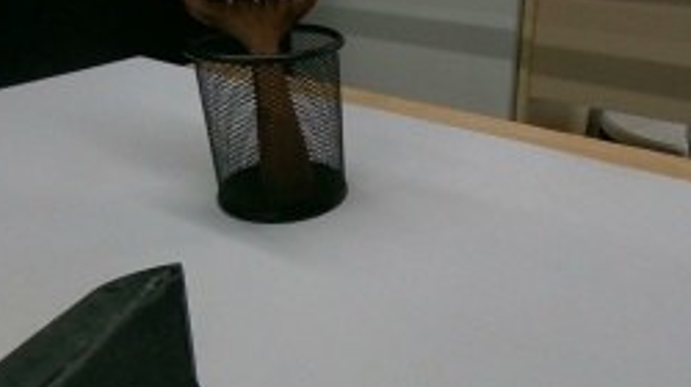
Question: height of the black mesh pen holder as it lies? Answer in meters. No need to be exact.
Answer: It's 0.10 meters tall.

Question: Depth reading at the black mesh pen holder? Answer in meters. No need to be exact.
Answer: That's 0.33 meters.

